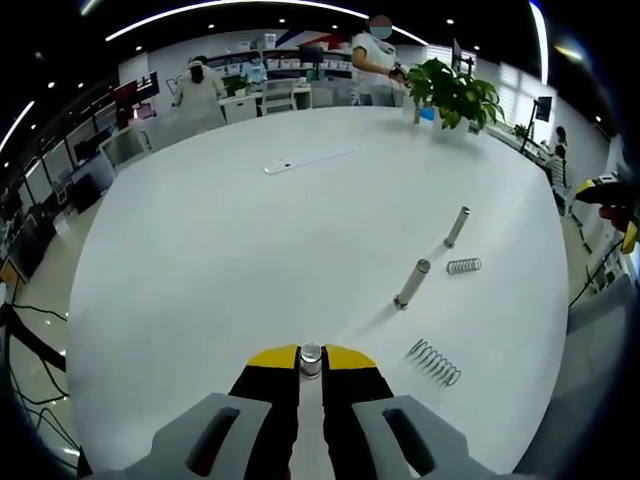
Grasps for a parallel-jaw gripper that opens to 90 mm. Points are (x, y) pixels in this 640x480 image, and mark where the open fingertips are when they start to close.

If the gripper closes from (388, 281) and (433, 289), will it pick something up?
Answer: Yes

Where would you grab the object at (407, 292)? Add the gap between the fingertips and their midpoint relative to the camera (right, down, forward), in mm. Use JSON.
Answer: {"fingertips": [[381, 285], [438, 287]], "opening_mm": 57, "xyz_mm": [84, 32, 168]}

